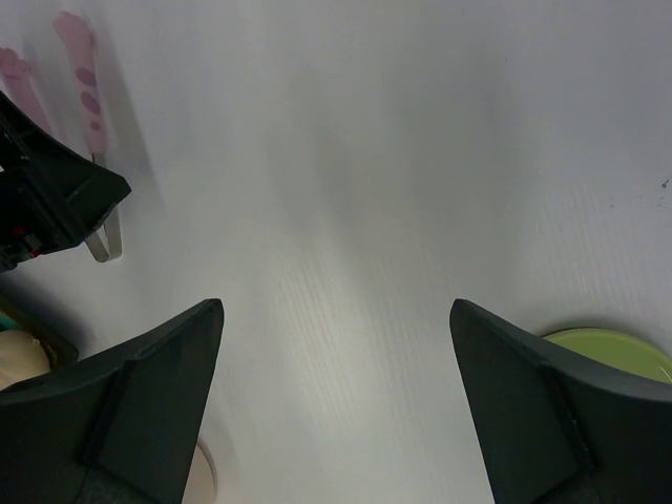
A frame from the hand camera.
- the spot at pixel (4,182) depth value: 8.5 inches
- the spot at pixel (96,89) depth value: 12.4 inches
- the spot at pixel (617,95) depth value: 9.1 inches
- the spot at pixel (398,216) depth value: 10.8 inches
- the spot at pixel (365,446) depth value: 12.1 inches
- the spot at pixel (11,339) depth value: 13.2 inches
